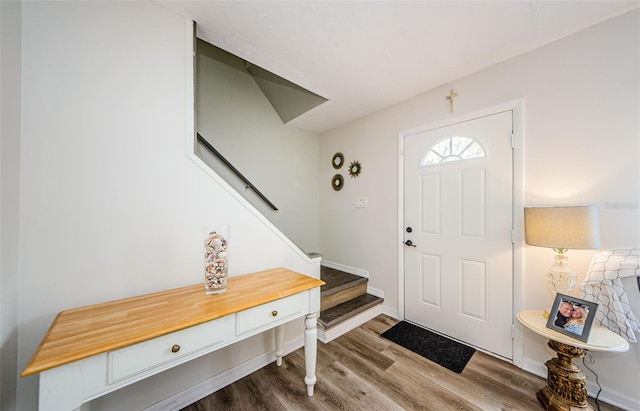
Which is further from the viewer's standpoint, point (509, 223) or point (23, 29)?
point (509, 223)

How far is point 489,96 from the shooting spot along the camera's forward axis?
1.88 metres

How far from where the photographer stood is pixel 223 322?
1.06m

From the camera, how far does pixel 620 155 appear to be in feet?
4.52

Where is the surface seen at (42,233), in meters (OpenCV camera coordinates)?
(-1.30, 0.13, 1.04)

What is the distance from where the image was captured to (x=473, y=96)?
196 centimetres

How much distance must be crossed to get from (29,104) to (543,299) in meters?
3.24

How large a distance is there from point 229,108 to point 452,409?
3328 mm

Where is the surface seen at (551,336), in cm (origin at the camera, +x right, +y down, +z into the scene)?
(135, 77, 130)

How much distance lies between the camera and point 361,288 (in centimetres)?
271

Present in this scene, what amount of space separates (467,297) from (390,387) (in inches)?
41.3

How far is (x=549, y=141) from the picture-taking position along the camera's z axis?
1622mm

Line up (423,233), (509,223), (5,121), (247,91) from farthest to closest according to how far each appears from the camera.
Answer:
(247,91)
(423,233)
(509,223)
(5,121)

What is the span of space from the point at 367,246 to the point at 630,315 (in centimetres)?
193

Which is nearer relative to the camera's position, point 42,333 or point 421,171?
point 42,333

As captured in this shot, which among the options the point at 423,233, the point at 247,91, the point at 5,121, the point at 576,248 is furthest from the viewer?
the point at 247,91

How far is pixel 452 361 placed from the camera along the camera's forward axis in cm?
179

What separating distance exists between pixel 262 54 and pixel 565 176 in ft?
7.89

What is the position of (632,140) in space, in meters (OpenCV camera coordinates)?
(1.88, -0.39, 1.34)

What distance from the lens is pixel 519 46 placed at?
1653 mm

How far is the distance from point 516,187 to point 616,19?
1125 mm

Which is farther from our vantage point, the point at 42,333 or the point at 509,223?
the point at 509,223

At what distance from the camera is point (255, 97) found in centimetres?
289
